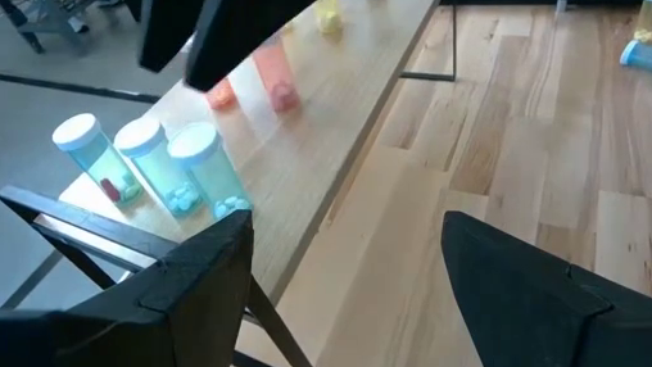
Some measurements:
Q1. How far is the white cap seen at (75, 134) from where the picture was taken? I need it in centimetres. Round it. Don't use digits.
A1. twenty-four centimetres

